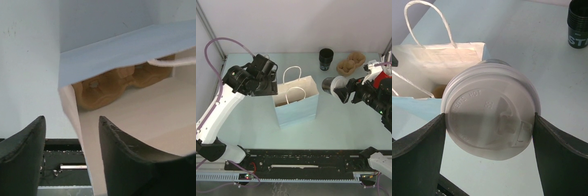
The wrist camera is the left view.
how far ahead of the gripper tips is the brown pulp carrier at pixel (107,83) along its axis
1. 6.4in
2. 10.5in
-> 1
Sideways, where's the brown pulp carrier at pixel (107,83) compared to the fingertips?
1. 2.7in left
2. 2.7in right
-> 2
